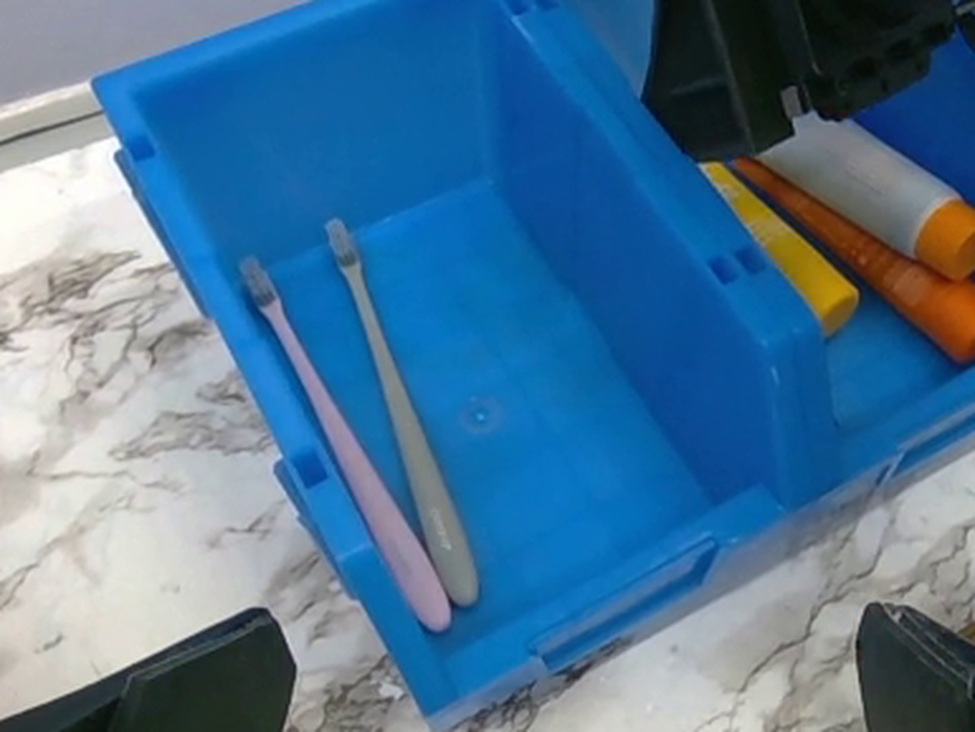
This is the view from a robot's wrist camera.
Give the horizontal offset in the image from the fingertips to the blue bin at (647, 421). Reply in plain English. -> To line the gripper up with the blue bin at (647, 421), it needs to move 2.0 centimetres right.
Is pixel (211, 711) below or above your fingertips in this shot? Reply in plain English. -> Pixel (211, 711) appears below the fingertips in the shot.
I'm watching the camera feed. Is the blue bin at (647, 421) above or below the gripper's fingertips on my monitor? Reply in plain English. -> In the image, the blue bin at (647, 421) is above the gripper's fingertips.
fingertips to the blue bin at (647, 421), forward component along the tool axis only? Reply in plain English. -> Only counting the approach direction, the blue bin at (647, 421) is forward of the fingertip plane by 20.9 centimetres.
